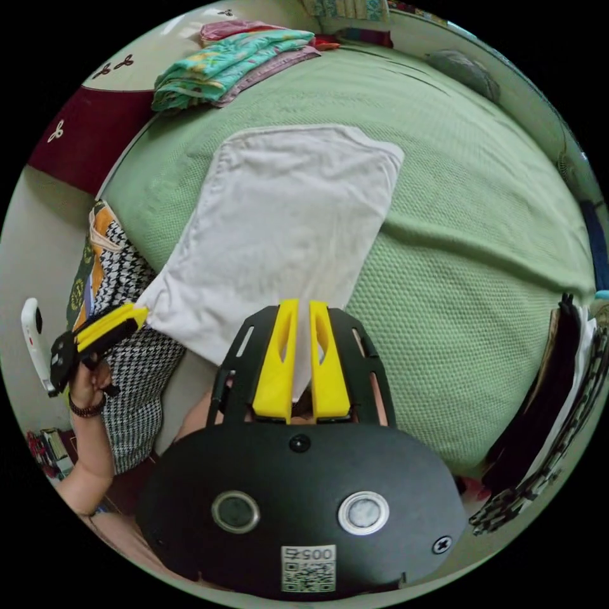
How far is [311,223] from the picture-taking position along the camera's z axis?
0.193 meters

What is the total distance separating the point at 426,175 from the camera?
0.167 m

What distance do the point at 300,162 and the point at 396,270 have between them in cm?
18.3

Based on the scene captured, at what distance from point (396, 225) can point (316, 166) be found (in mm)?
124

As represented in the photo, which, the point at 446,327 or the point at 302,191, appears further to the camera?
the point at 302,191

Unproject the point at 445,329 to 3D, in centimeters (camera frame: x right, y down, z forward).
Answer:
(16.2, 2.5, 16.8)

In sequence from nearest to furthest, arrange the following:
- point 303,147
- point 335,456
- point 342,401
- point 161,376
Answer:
1. point 335,456
2. point 342,401
3. point 303,147
4. point 161,376

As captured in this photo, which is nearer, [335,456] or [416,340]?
[335,456]

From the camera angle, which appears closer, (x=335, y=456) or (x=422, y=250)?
(x=335, y=456)

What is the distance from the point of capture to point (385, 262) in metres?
0.180

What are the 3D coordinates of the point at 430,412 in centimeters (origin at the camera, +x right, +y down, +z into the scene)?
(15.3, 12.9, 16.4)

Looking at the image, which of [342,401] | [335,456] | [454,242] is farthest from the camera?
[454,242]

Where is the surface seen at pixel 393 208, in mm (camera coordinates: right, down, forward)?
(100, -114, 172)

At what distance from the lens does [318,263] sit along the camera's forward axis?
0.635 ft

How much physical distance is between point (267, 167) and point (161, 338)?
2.289 feet

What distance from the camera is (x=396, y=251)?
0.178 meters

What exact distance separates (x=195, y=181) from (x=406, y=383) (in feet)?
1.466

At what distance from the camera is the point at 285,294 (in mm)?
203

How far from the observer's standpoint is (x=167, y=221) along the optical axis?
24.0 cm

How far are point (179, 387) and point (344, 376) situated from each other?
1022 mm

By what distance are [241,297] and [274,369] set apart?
0.163 meters

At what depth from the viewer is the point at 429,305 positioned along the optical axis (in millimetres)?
173

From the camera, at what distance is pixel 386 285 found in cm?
18.0
